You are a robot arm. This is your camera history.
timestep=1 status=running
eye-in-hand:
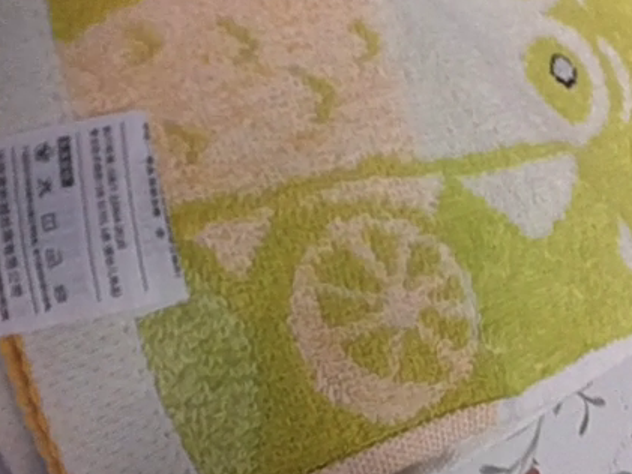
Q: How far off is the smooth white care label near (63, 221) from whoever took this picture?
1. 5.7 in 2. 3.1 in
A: 2
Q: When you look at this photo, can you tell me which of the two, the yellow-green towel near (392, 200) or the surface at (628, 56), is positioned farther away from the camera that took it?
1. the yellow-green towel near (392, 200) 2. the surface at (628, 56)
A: 2
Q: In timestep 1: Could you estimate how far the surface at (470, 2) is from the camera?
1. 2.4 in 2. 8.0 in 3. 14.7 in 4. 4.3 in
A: 4
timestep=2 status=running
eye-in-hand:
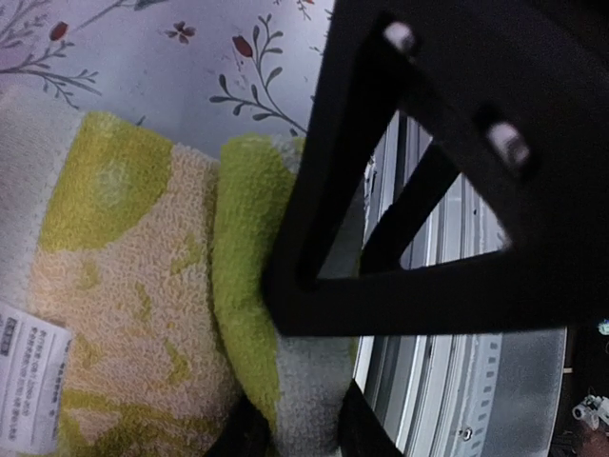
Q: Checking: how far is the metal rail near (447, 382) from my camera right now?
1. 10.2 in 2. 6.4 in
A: 2
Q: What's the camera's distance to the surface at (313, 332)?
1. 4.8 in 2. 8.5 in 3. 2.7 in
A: 3
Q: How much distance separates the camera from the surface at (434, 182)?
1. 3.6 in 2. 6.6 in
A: 1
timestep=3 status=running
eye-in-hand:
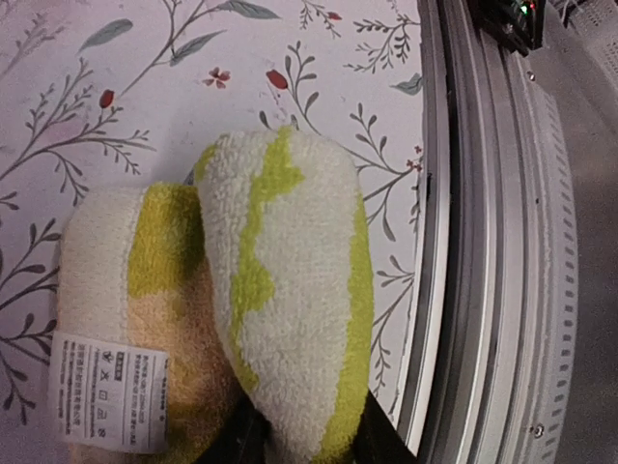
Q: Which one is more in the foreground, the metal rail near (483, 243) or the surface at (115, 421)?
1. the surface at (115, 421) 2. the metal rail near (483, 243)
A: 1
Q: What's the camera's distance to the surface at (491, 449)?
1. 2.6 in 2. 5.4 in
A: 2
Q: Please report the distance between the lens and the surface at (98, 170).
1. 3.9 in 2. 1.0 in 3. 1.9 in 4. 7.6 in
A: 1
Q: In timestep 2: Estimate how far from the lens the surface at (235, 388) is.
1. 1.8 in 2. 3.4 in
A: 2
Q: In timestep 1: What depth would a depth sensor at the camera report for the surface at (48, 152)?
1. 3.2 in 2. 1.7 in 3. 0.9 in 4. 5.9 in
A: 1
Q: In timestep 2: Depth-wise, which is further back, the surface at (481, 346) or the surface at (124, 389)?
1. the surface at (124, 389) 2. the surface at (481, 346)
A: 2
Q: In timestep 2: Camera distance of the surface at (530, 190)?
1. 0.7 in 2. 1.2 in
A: 2
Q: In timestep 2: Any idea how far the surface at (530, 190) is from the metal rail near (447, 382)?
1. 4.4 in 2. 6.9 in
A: 2
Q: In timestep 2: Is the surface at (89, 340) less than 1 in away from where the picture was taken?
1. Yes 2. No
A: 2
